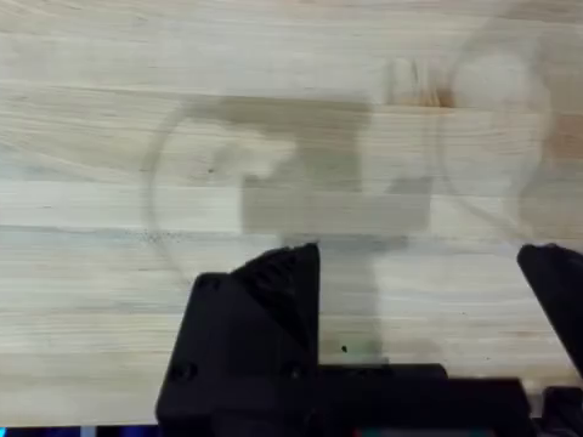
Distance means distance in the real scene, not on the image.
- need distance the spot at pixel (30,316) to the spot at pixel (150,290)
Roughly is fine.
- roughly 5 inches
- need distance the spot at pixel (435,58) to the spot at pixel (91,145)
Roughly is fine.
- roughly 14 inches
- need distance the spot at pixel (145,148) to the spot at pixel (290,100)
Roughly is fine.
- roughly 6 inches
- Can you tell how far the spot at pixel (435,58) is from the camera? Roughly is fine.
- roughly 17 inches
